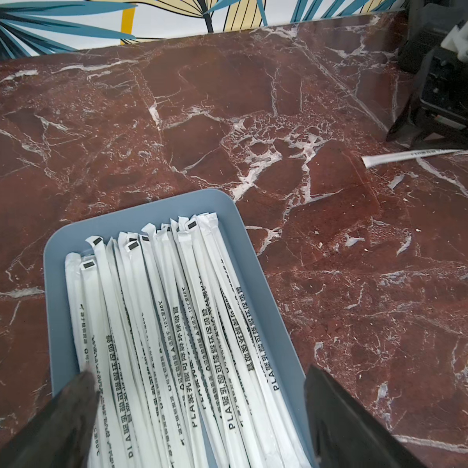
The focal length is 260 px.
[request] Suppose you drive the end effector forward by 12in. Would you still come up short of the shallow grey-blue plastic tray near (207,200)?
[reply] no
